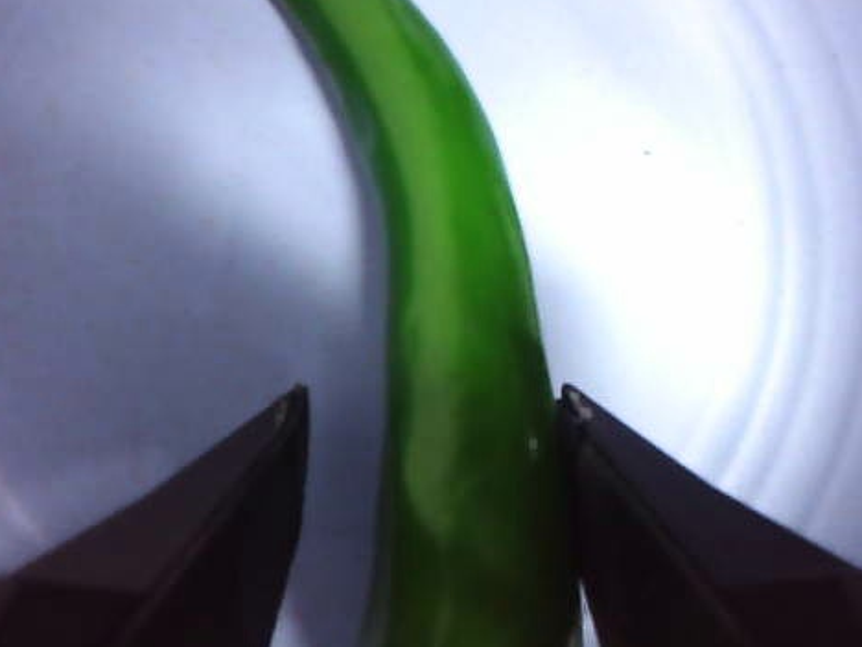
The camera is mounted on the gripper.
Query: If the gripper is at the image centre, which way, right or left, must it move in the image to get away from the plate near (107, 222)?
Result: right
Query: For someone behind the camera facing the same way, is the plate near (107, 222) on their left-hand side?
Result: yes
